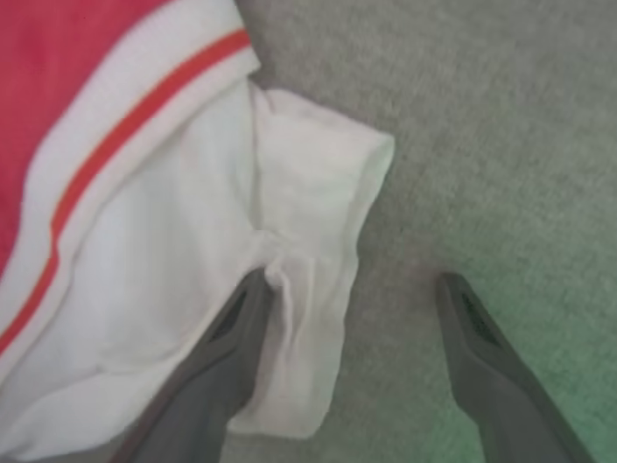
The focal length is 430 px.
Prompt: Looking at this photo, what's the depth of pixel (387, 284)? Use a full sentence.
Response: From where the picture was taken, pixel (387, 284) is about 101 mm away.

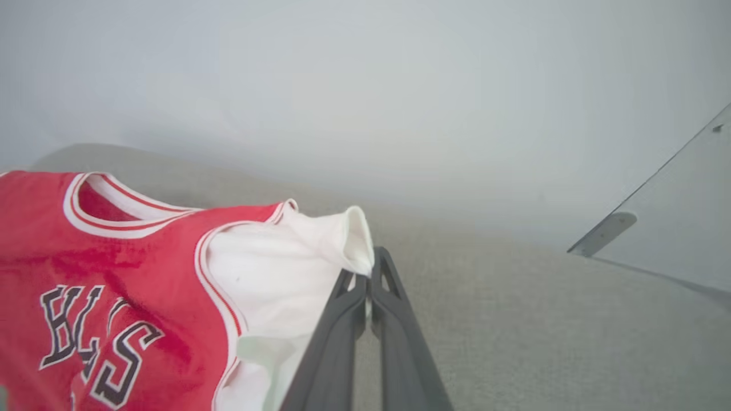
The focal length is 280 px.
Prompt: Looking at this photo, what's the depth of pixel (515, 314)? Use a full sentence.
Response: From where the picture was taken, pixel (515, 314) is about 279 mm away.

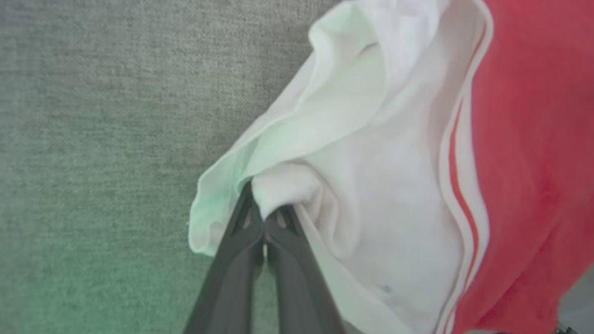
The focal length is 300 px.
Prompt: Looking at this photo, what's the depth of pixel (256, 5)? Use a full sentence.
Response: From where the picture was taken, pixel (256, 5) is about 91 mm away.

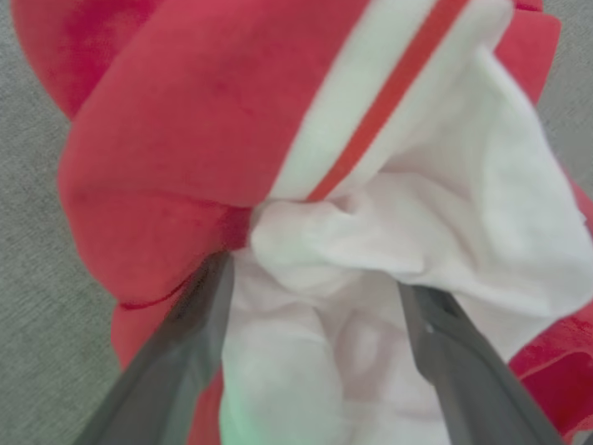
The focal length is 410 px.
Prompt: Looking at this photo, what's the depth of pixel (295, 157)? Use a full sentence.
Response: From where the picture was taken, pixel (295, 157) is about 90 mm away.

